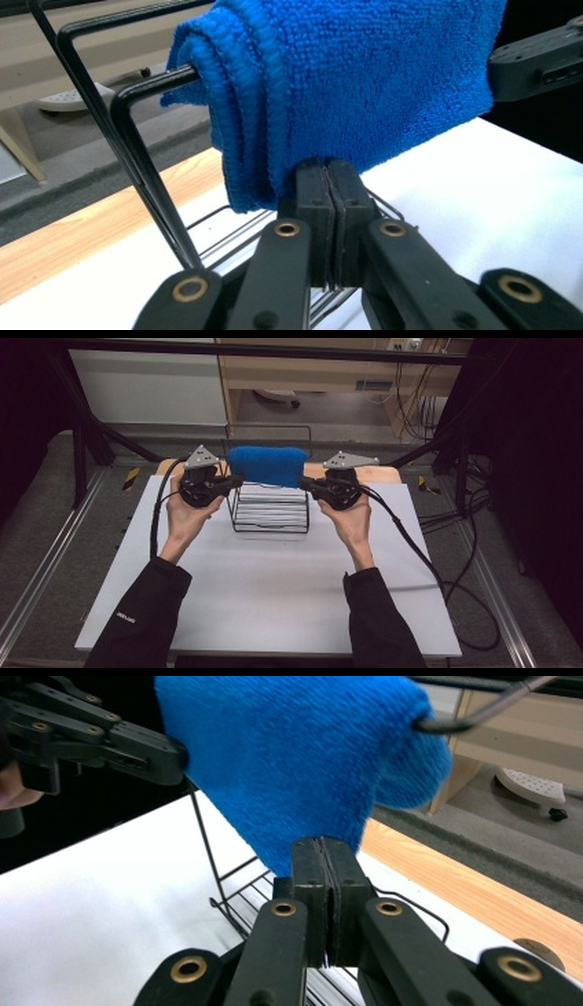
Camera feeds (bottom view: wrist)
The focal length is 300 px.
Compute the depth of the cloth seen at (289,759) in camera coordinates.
Around 6 inches
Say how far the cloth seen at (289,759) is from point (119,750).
Around 4 inches
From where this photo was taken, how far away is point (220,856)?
Around 17 inches
